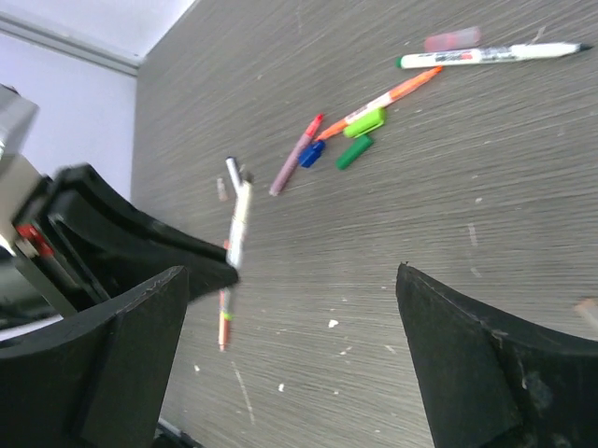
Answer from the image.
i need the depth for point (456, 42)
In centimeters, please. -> 27.3 cm
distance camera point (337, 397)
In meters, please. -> 0.337 m
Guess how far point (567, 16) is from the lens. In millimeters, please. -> 228 mm
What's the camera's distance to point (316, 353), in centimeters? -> 36.1 cm
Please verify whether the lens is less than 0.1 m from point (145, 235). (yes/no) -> no
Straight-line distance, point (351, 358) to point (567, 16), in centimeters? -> 29.5 cm
